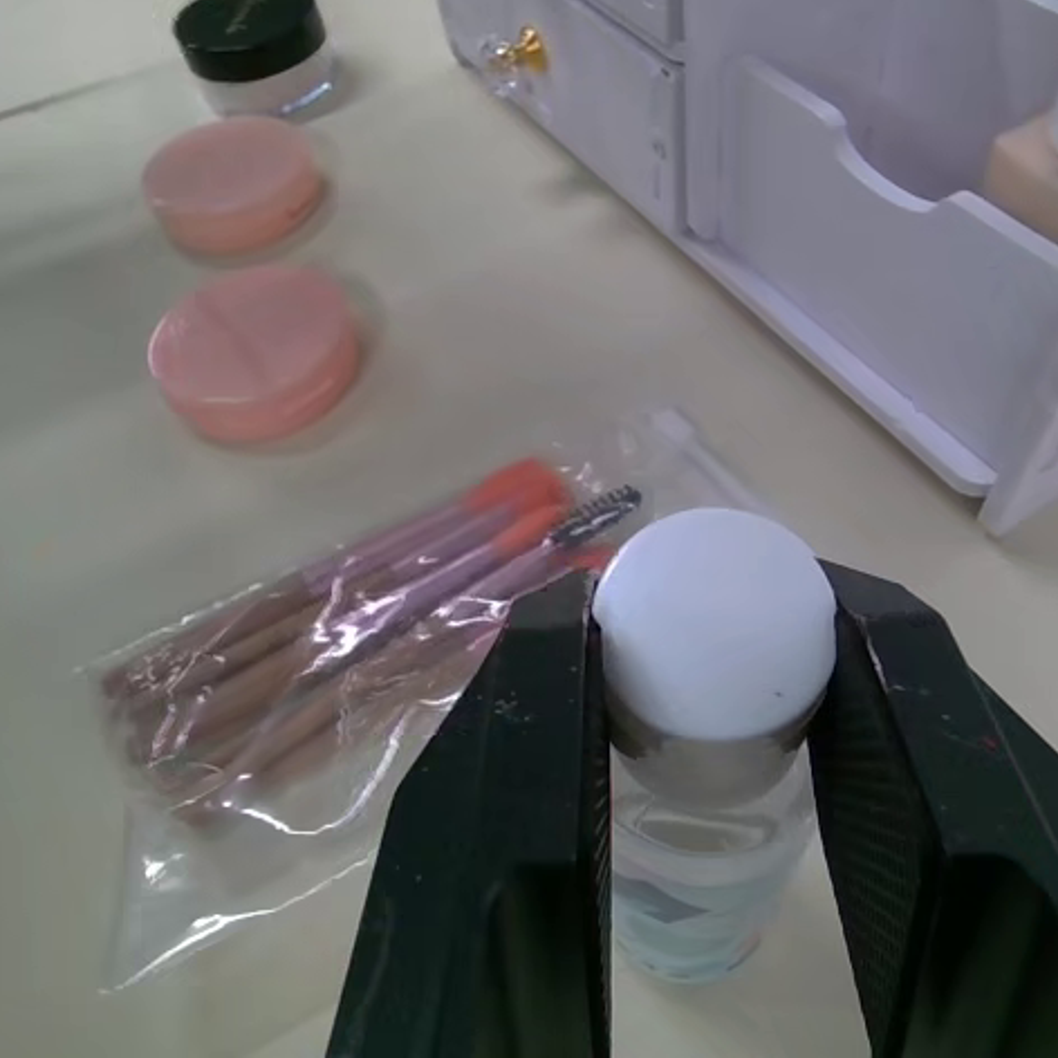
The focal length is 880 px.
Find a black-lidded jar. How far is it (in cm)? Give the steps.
Location: (252, 39)
Edge pixels: (193, 73), (324, 24)
Size in the image = √((324 - 193)² + (73 - 24)²) = 140 px
Real size ≈ 5.0 cm
Depth = focal length × real size / size in the image = 880 × 5.0 / 140 = 31.4 cm
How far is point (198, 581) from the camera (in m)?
0.20
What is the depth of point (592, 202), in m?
0.28
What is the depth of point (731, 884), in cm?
10.1
